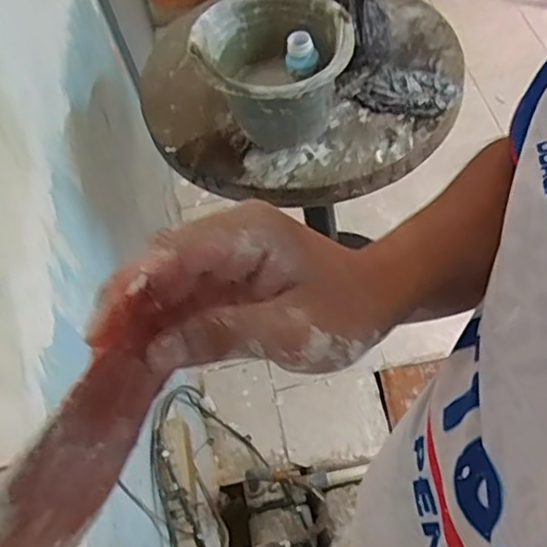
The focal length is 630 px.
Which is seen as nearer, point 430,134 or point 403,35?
point 430,134

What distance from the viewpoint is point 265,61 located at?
1.121 m

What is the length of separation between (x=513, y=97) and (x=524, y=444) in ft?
7.581

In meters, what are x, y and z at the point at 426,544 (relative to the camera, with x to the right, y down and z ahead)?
(0.082, 0.146, 0.322)

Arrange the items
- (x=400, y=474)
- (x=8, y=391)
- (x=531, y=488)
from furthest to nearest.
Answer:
(x=8, y=391), (x=400, y=474), (x=531, y=488)

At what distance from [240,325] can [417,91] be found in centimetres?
95.5

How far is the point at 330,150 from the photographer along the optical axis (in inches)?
42.42

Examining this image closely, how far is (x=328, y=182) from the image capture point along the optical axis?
1.047m

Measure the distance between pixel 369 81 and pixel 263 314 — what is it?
968 mm

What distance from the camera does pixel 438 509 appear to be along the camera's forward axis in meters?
0.315

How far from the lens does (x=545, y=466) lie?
9.26 inches

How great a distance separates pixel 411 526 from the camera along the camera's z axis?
33.8 cm

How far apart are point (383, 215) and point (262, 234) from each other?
5.681 feet

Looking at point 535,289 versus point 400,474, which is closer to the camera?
point 535,289

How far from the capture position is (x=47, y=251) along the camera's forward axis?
34.28 inches

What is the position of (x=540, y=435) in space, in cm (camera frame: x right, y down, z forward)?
(10.8, 6.5, 24.0)

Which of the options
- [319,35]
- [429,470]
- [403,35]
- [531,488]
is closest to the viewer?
[531,488]

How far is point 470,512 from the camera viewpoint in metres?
0.290

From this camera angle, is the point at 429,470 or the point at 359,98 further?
the point at 359,98

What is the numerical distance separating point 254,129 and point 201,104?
0.218m

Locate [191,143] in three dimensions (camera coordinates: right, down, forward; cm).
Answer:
(-13.8, -22.2, 113.6)

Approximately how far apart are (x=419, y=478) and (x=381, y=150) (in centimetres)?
79.2

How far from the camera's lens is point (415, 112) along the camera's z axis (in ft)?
3.573
